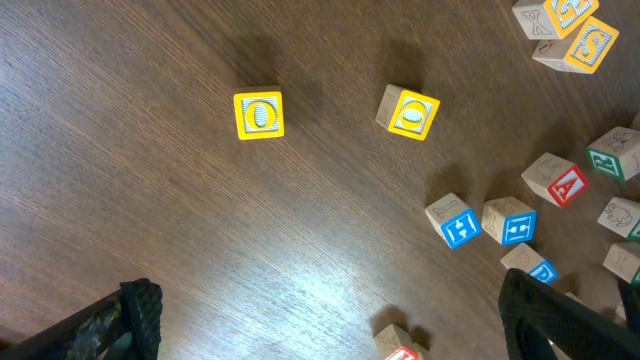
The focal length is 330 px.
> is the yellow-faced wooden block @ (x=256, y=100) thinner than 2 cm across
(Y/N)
N
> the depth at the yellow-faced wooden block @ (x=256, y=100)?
~20.7 cm
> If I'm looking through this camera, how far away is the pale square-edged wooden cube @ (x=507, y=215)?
~27.8 cm
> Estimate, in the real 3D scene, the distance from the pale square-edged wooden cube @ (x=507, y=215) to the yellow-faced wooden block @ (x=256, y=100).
~22.9 cm
